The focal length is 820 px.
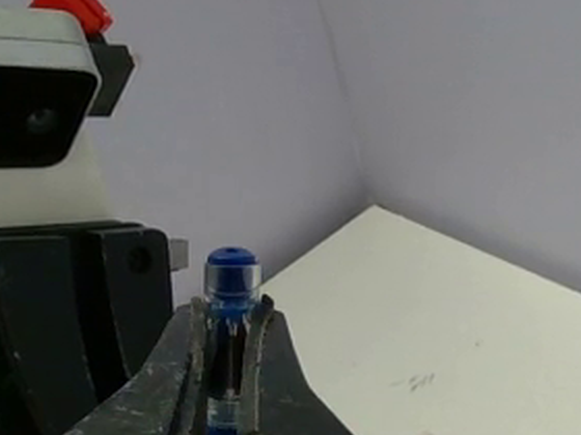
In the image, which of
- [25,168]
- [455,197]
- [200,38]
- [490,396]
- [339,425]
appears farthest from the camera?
[455,197]

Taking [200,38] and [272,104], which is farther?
[272,104]

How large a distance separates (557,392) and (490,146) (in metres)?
0.239

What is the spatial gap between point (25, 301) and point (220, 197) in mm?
692

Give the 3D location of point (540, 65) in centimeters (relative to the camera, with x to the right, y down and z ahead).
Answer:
(20.7, -12.6, 68.6)

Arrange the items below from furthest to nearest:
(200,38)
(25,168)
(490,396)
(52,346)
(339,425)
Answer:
(200,38), (490,396), (25,168), (52,346), (339,425)

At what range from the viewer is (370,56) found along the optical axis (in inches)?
34.12

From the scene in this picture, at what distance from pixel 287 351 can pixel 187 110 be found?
737mm

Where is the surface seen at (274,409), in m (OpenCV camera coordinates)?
(-0.002, 0.022, 0.095)

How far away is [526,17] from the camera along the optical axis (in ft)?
2.196

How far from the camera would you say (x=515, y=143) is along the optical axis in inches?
29.94

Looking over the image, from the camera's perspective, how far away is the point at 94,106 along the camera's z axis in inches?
9.11

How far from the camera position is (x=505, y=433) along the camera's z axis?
0.674 m

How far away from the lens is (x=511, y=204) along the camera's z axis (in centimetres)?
81.3

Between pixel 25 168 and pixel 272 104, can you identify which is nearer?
pixel 25 168

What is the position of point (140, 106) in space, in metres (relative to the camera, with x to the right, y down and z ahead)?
(-0.149, -0.109, 0.803)

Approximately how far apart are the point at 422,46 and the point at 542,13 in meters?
0.156

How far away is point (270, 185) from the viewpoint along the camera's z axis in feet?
3.050

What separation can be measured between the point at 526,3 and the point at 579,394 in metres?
0.326

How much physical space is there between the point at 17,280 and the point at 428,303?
663mm

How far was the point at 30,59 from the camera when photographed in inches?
7.89

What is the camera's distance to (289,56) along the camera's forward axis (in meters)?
0.895
